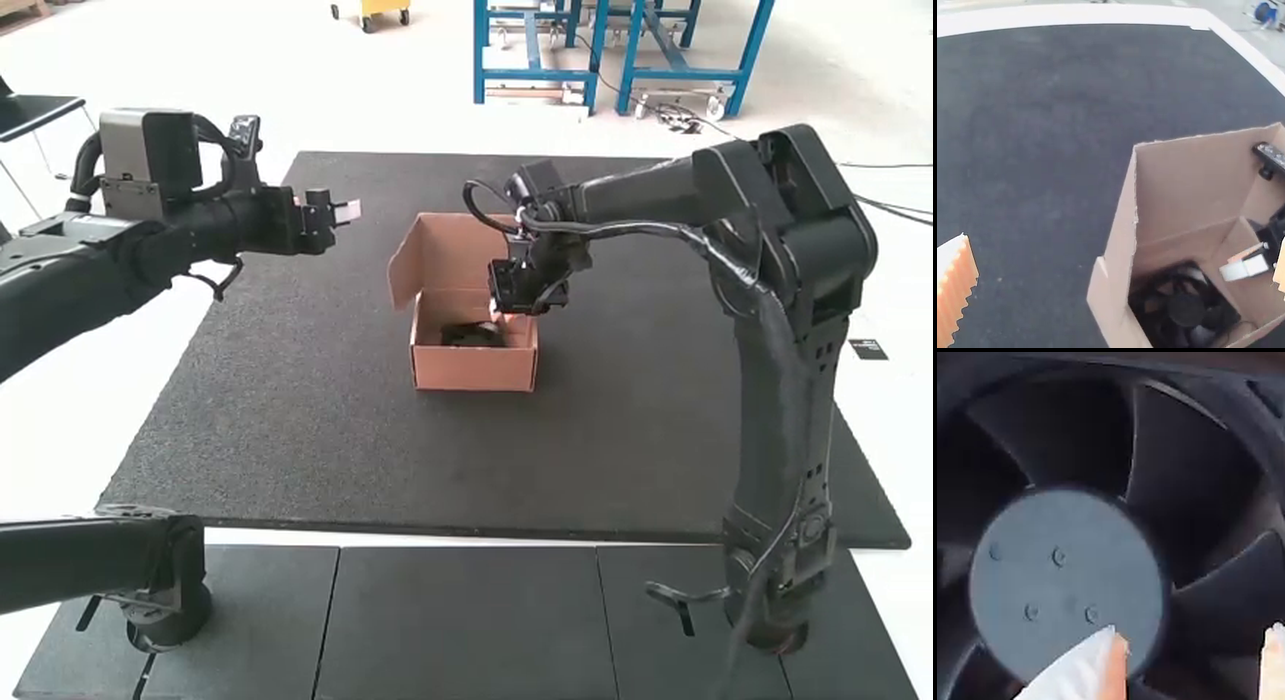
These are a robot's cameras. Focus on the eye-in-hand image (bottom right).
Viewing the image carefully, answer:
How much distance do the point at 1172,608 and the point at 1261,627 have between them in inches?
0.69

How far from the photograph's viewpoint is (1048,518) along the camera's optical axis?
0.163m

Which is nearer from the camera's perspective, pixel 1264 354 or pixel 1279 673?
pixel 1279 673

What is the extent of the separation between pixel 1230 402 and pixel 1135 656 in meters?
0.051

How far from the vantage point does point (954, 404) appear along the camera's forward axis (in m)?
0.170

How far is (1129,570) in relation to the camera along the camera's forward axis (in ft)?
0.520

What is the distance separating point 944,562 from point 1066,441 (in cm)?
3.9

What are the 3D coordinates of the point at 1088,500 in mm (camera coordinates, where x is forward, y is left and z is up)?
(160, 4, 5)

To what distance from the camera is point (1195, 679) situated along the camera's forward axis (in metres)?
0.165

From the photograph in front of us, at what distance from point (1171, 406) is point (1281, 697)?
0.061 meters

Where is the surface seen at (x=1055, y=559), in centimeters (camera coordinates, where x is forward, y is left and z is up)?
(16.4, 1.1, -0.7)

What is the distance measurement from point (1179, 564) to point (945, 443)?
55 mm

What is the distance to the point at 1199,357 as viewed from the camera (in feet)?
0.613

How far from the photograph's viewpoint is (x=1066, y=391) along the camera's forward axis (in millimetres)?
166

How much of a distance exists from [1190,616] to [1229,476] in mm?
28

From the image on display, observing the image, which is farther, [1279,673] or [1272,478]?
[1272,478]

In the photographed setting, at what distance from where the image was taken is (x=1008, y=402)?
0.167 meters

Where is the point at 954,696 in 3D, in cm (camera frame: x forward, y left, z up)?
(17.8, 3.5, -3.7)

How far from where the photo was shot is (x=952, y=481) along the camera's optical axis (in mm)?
175

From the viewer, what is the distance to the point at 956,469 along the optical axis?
175mm
